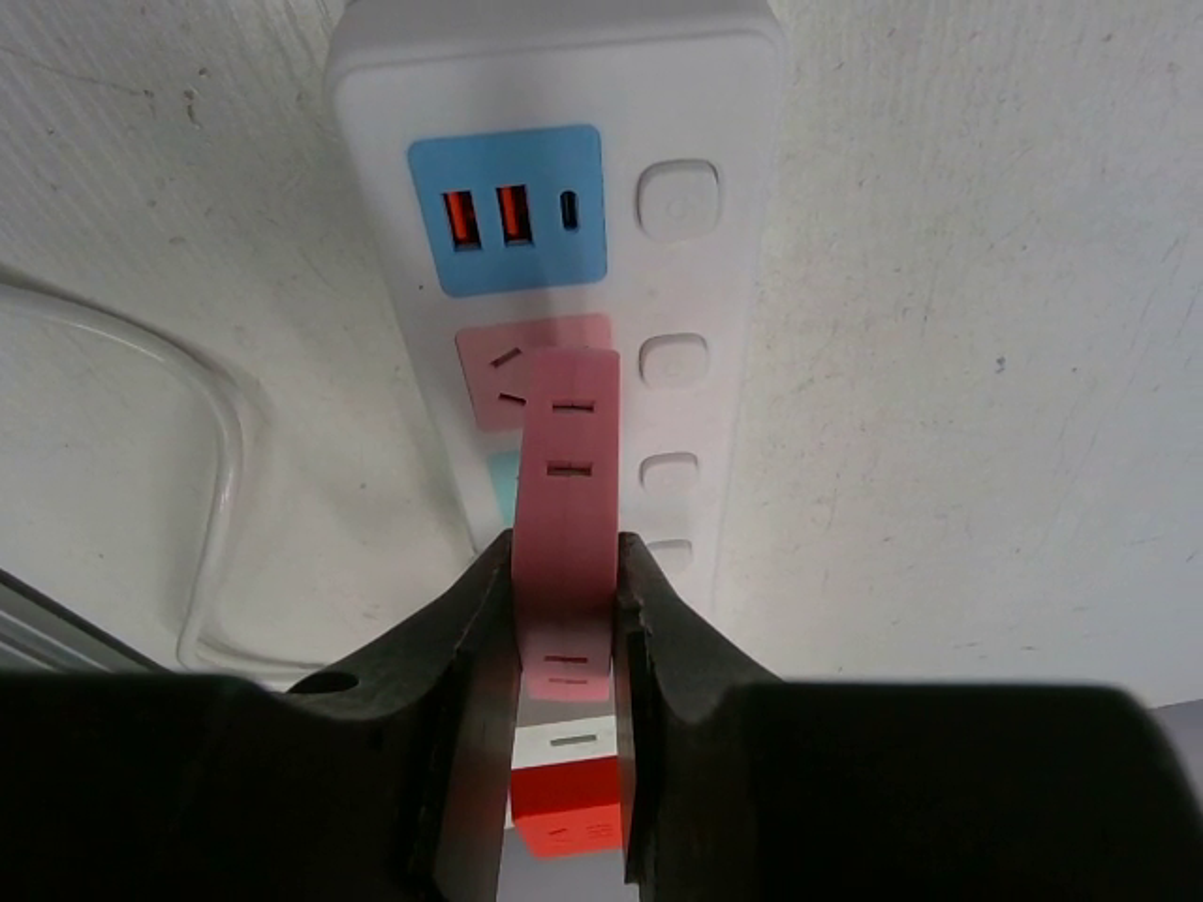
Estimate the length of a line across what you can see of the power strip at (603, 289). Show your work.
Real size ~ 7.7 cm
Endpoints: (382, 260), (749, 308)
Size in the image = sqrt((749 - 382)**2 + (308 - 260)**2) = 370 px
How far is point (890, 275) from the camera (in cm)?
19.8
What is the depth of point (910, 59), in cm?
15.4
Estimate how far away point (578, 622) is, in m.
0.118
